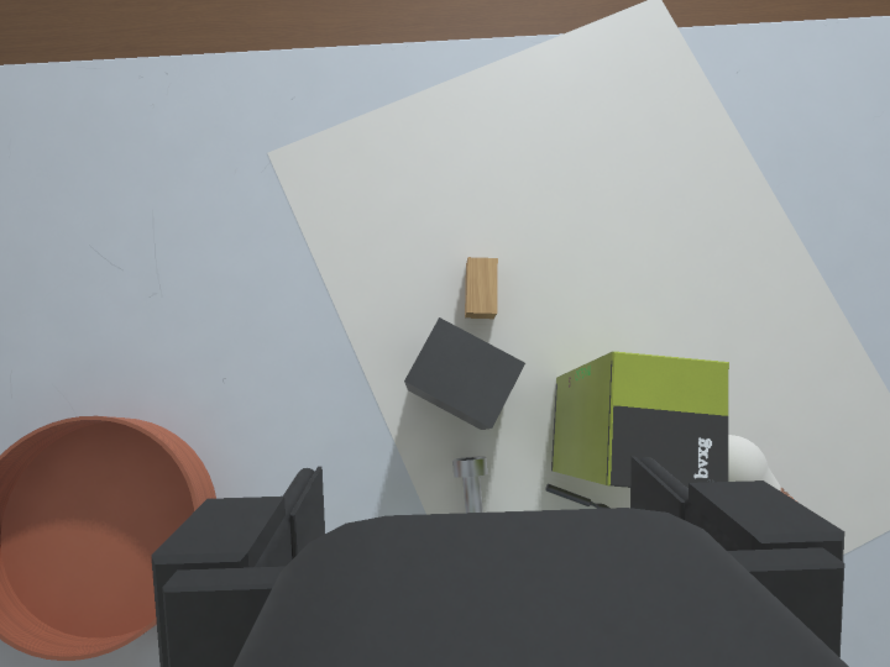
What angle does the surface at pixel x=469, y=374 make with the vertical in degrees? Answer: 90
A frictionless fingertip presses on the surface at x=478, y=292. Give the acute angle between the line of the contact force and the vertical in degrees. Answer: 0
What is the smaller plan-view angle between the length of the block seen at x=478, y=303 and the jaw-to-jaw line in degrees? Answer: 87
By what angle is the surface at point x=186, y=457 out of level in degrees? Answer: 89
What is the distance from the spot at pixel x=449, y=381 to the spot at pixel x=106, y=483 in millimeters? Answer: 244
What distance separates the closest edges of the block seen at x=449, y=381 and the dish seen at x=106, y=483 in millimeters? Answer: 145
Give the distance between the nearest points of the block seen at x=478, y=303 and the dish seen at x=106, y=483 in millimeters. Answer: 205
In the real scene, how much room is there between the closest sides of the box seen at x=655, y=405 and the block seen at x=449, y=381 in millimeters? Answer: 33
